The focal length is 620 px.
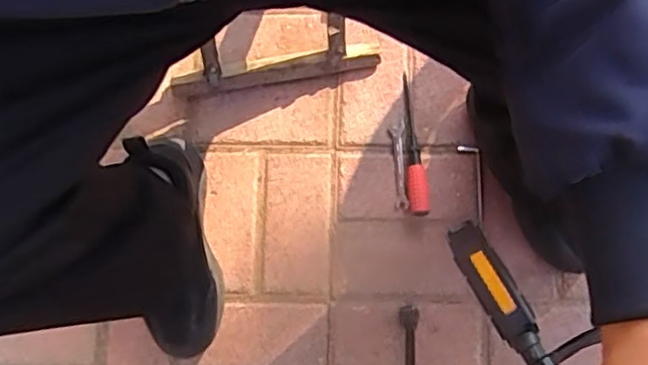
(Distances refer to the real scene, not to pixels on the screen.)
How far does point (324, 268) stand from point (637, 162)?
62.9cm

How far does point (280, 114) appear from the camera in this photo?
87.3 centimetres

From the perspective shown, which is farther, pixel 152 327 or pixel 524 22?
pixel 152 327

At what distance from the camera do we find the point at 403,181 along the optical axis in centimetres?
83.4

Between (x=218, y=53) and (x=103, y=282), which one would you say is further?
(x=218, y=53)

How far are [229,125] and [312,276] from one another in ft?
0.780

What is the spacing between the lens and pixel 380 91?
857mm

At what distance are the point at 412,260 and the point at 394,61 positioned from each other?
0.274m

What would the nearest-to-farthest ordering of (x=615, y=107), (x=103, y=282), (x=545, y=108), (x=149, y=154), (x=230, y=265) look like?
(x=615, y=107)
(x=545, y=108)
(x=103, y=282)
(x=149, y=154)
(x=230, y=265)

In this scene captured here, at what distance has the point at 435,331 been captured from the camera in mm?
804

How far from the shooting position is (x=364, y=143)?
33.63 inches

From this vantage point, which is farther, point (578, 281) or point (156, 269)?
point (578, 281)

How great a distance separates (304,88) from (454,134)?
0.216m

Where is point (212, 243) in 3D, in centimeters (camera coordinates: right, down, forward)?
(-14.7, 8.1, 86.3)

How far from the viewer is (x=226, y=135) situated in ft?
2.885

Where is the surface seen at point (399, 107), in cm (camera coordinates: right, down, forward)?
(10.5, -10.3, 85.1)

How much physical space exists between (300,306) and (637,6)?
26.21 inches

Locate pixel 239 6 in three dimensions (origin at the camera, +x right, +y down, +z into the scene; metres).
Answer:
(-0.068, -0.146, 0.524)

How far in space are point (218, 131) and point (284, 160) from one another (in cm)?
10.1

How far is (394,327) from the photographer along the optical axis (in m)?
0.812

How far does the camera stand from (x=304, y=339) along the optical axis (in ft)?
2.734

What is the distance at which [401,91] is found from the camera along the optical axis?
0.854 meters

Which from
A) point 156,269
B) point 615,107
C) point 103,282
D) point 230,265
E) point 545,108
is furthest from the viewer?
point 230,265
